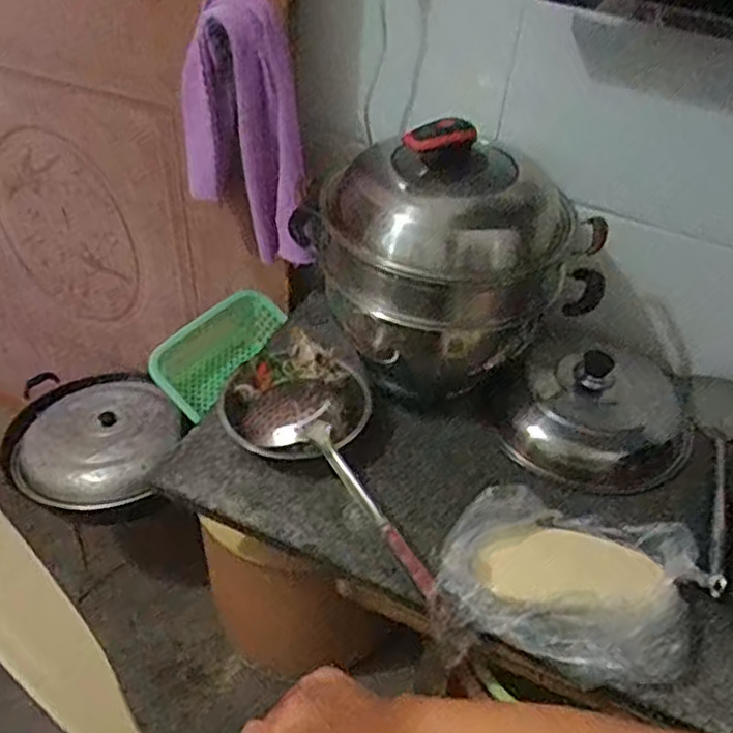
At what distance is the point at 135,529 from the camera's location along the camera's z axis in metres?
1.497

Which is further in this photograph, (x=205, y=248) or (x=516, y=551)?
(x=205, y=248)

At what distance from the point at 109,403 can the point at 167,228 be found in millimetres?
363

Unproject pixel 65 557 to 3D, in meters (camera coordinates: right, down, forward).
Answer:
(-0.626, 0.398, 1.501)

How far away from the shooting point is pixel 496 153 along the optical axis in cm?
86.5

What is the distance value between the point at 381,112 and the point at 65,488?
2.677 ft

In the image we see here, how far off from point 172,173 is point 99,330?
46.0cm

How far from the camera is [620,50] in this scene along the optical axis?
0.769 meters

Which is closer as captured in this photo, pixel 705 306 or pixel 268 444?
pixel 268 444

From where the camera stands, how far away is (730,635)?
33.10 inches

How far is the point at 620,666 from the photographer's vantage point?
2.496 feet

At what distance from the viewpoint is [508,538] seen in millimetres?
869

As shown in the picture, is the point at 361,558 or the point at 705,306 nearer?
the point at 361,558

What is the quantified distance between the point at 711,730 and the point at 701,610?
13.1cm

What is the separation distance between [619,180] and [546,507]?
44.5 cm

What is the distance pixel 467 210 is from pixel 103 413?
0.816 m

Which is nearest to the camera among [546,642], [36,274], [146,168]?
[546,642]

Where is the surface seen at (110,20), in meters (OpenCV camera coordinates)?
(-0.359, -0.485, 1.020)

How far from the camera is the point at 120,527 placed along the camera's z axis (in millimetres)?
1489

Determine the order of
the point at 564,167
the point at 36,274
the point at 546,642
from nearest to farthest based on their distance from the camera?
the point at 546,642 < the point at 564,167 < the point at 36,274

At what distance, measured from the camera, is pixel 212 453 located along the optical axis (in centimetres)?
94.7

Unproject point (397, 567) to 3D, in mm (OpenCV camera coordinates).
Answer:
(36, 235, 842)

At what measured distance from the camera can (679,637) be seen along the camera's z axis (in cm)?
77.1
